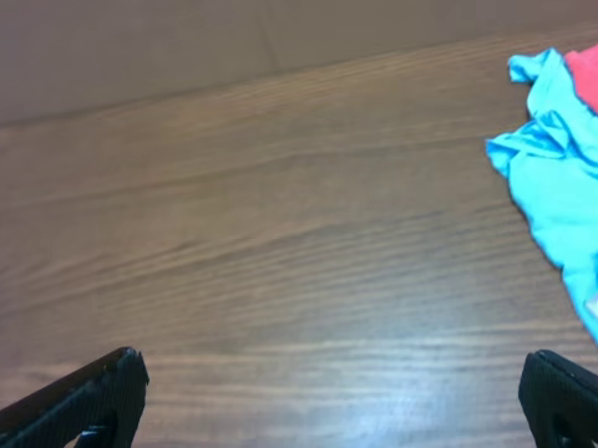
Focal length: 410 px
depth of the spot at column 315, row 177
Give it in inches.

Approximately 17.7 inches

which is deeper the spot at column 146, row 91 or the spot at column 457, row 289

The spot at column 146, row 91

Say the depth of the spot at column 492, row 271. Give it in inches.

Approximately 13.5 inches

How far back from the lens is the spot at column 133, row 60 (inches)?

Approximately 21.7 inches

